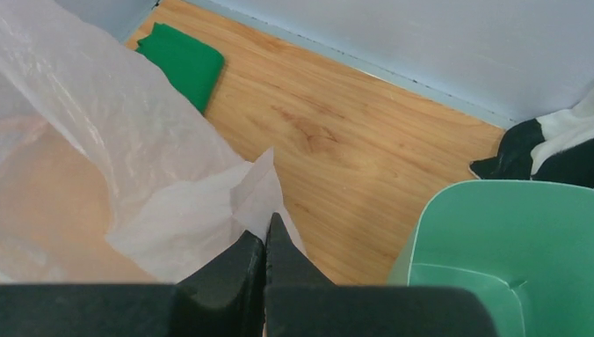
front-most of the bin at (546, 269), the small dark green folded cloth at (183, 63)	the bin
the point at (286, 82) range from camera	65.6 centimetres
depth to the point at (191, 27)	72.3 centimetres
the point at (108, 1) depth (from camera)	71.7 centimetres
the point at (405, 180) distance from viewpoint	56.9 centimetres
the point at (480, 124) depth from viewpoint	59.7 centimetres
